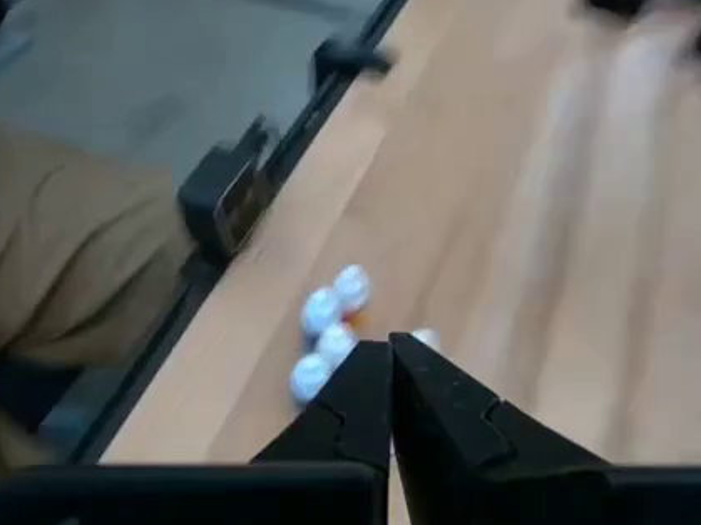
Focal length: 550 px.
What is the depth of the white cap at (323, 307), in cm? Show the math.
True size ≈ 2.2 cm
Edges: (301, 322), (338, 299)
Apparent size = √((338 - 301)² + (322 - 299)²) = 44 px
Depth = focal length · true size / apparent size = 550 · 2.2 / 44 = 27.5 cm
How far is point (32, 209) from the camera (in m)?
0.601
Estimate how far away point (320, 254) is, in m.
0.326
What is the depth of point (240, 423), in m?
0.267
